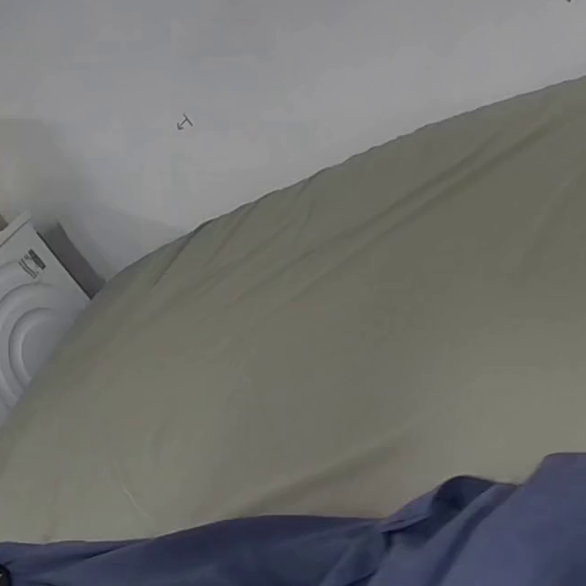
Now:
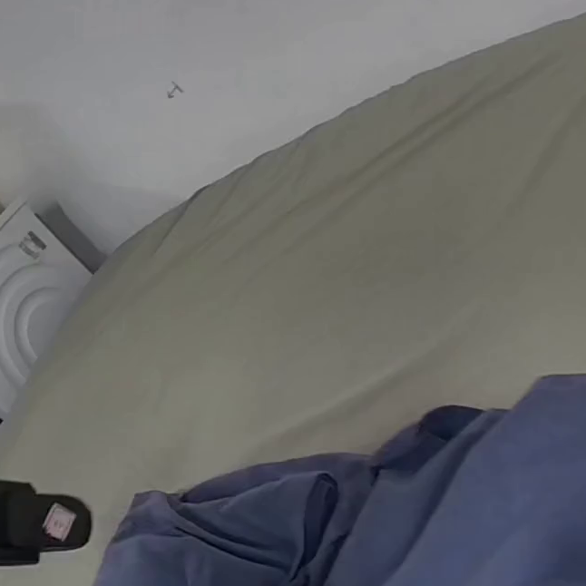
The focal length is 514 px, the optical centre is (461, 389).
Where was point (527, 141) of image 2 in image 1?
[531, 209]
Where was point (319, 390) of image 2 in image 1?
[322, 447]
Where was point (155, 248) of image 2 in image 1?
[156, 279]
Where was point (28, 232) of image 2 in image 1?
[29, 250]
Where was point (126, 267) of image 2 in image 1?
[124, 298]
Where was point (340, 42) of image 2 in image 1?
[350, 88]
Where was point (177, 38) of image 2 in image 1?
[191, 70]
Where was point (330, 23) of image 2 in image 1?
[342, 68]
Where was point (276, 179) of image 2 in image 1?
[280, 222]
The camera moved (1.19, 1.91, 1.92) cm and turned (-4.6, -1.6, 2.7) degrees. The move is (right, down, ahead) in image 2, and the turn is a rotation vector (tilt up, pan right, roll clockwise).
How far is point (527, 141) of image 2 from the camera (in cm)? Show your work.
Same point in image 1: (531, 209)
Lens distortion: too large to triangulate
Estimated depth ≈ 52.5 cm
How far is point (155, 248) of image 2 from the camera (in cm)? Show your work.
Same point in image 1: (156, 279)
Lens distortion: too large to triangulate
Estimated depth ≈ 101.2 cm
